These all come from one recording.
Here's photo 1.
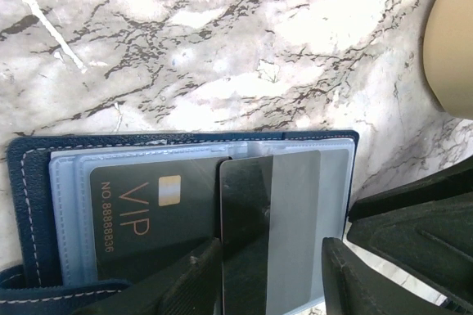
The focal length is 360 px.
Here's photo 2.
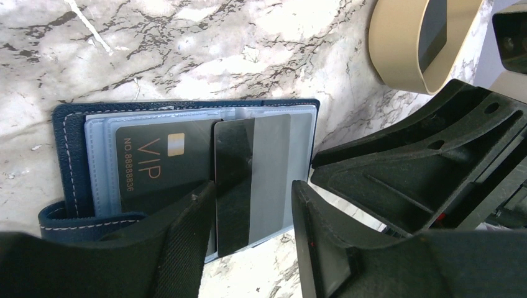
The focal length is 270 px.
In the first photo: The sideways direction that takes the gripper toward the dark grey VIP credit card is left.
